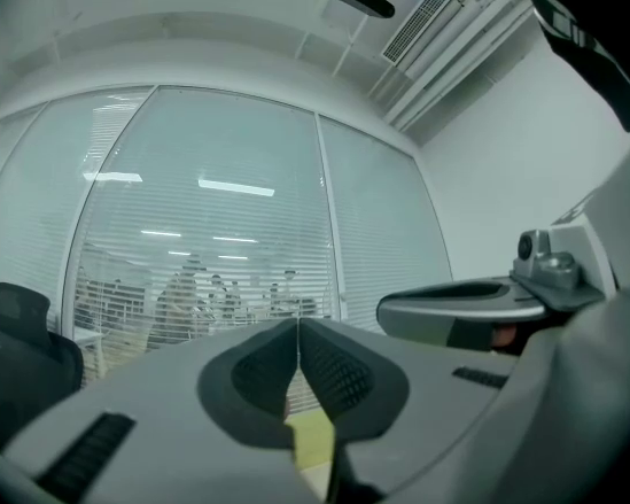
### Find the distance between the surface at (214,138) and the camera. [cm]
62.7 centimetres.

### Depth estimate for the surface at (323,263), please. [cm]
71.7 centimetres.

### The surface at (350,99) is how far from the camera in cm?
129.4 centimetres.

### Estimate how far from the lens the surface at (411,133) is. [cm]
167.4 centimetres.

### Which one is less deep in the scene, the surface at (155,215) or the surface at (312,122)?
The surface at (155,215).

### Estimate the true distance between the surface at (155,215) and the surface at (350,99). [cm]
182.8 centimetres.

### Please determine how far apart the surface at (312,122) and the surface at (214,138) are. [cm]
64.8 centimetres.

